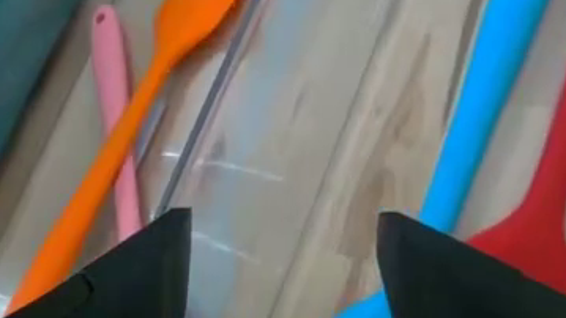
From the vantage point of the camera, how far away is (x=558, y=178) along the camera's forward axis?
162 mm

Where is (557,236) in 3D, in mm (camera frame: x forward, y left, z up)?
(157, -80, -23)

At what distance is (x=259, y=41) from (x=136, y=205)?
0.09m

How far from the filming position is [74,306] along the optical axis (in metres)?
0.06

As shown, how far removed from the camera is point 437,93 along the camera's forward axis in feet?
0.61

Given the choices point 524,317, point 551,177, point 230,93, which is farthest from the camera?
point 230,93

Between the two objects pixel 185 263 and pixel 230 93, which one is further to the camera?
pixel 230 93

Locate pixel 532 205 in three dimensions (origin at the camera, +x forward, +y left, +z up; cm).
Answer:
(16.2, -7.5, -1.4)

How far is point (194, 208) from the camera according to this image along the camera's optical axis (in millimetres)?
207

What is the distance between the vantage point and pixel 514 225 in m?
0.16

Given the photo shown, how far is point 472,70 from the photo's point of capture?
0.585ft

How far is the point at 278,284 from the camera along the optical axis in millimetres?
185

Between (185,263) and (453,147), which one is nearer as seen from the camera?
(185,263)

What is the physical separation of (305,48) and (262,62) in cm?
1.9

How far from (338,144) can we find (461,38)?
0.190 feet

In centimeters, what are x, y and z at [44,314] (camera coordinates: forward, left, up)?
(6.1, 2.9, -1.9)

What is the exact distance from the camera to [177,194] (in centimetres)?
21.2

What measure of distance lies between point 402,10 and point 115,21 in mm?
143

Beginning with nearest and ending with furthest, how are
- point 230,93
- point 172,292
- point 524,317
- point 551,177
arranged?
point 524,317 → point 172,292 → point 551,177 → point 230,93

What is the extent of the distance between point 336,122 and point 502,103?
5.7cm

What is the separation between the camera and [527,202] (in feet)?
0.53

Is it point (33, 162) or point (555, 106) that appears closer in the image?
point (555, 106)

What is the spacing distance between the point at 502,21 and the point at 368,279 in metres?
0.10
